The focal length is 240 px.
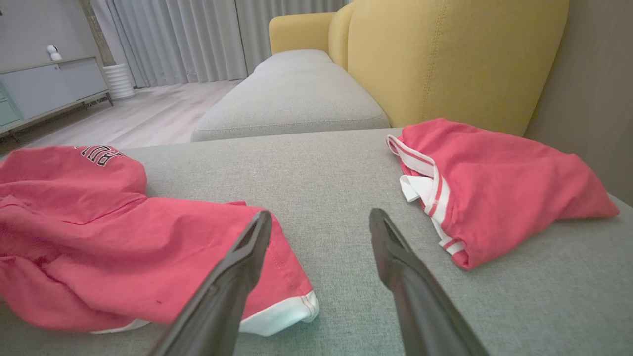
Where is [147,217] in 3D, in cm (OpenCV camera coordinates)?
(-14.0, 1.6, 19.8)

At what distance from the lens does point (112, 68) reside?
8.557 feet

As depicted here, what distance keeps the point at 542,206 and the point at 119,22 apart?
4469 millimetres

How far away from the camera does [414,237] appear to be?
21.1 centimetres

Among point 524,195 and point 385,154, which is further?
point 385,154

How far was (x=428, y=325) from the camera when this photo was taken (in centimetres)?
6.0

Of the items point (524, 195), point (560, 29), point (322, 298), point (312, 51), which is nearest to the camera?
point (322, 298)

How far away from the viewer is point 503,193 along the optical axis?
22.1cm

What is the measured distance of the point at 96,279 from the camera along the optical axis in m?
0.16

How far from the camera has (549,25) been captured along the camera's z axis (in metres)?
0.46

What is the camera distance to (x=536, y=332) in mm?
150

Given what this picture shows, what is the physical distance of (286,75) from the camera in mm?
1029

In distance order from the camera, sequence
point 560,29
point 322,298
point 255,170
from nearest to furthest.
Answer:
point 322,298
point 255,170
point 560,29

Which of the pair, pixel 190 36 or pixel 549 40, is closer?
pixel 549 40

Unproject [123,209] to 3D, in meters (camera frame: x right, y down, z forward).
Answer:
(-0.171, 0.010, 0.212)

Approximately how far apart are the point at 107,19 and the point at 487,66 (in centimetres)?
413.6

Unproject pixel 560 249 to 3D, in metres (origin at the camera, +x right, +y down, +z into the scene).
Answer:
(0.206, 0.044, 0.198)

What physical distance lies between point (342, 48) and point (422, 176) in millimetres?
1578

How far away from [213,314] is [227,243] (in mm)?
123

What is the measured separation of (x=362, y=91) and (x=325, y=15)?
219.3cm

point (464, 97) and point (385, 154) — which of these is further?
point (464, 97)

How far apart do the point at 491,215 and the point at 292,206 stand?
177mm

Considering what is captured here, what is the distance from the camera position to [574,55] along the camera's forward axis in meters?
0.47
